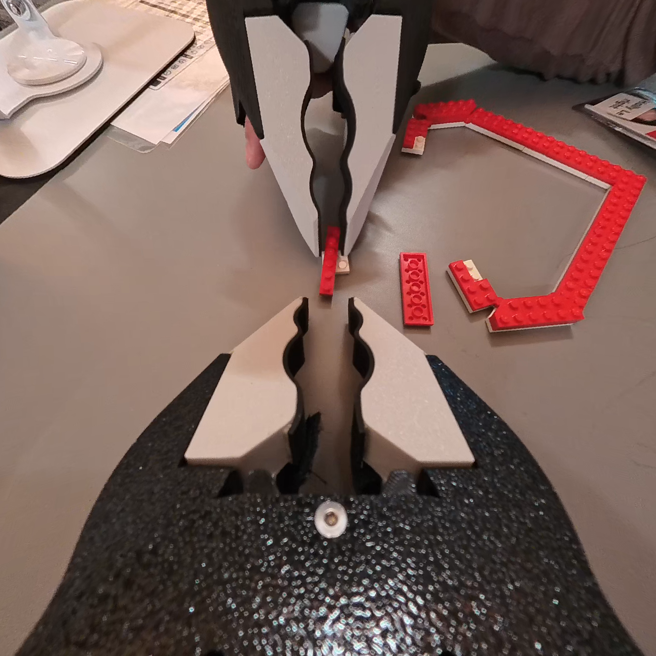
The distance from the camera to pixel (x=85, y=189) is 198 mm.
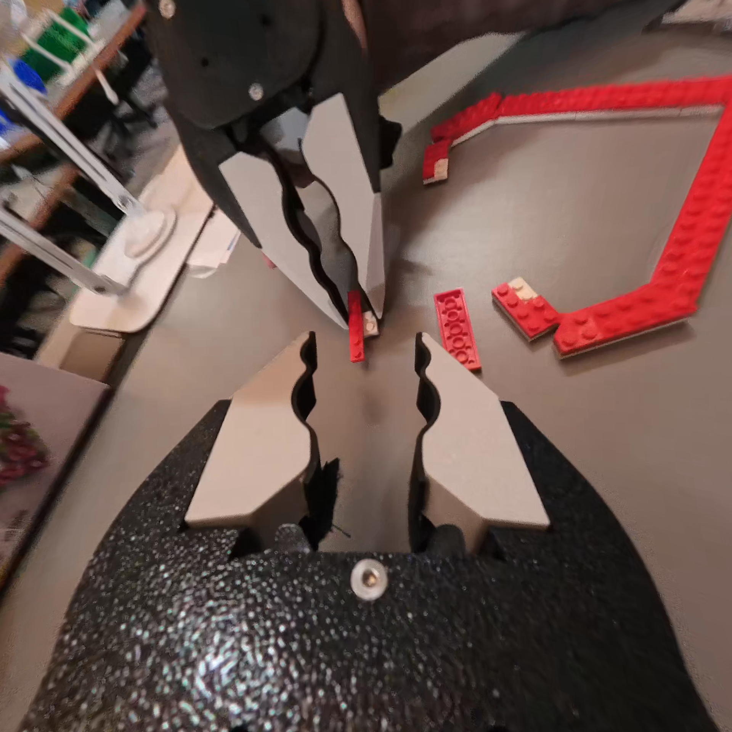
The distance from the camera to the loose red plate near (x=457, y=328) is 161 mm.
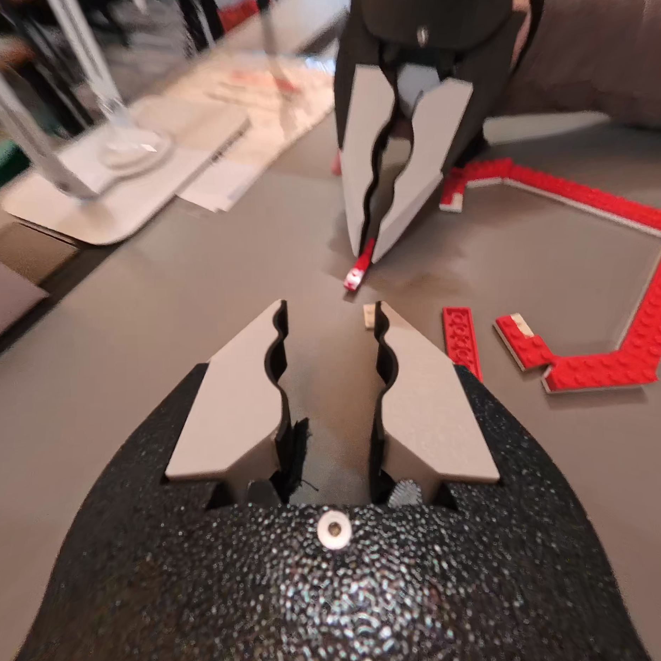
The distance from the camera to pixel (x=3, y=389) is 181 mm.
